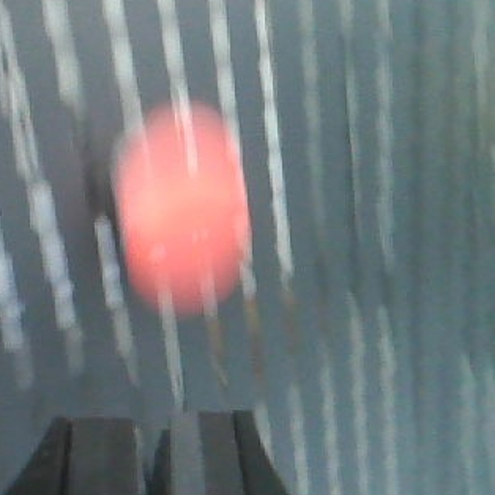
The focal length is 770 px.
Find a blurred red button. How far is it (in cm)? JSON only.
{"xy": [182, 208], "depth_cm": 20.3}
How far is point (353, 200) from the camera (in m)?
0.269
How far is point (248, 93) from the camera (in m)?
0.233
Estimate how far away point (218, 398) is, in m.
0.261
